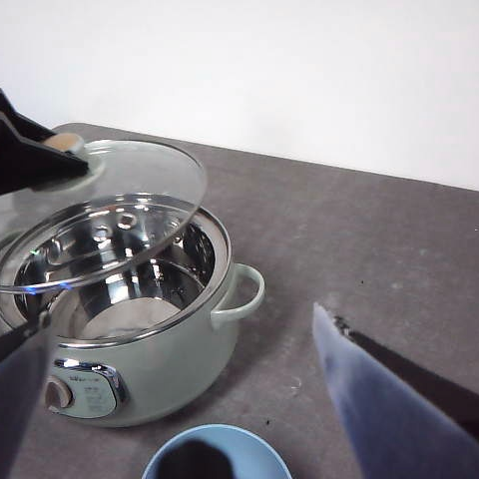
1. Looking at this frame, how far are the fingertips from the perforated metal insert @ (x=125, y=240)?
Roughly 37.1 cm
2. Give me the side offset to the bowl @ (x=259, y=458), measured from the fingertips.
6.0 cm right
3. Fingertips to the lid @ (x=75, y=214): how far?
Roughly 37.6 cm
4. in the cam frame, jaws up or down toward the bowl @ (x=259, y=458)
Down
5. how much further does the gripper need to advance to be level with the bowl @ (x=259, y=458)
Roughly 16.7 cm
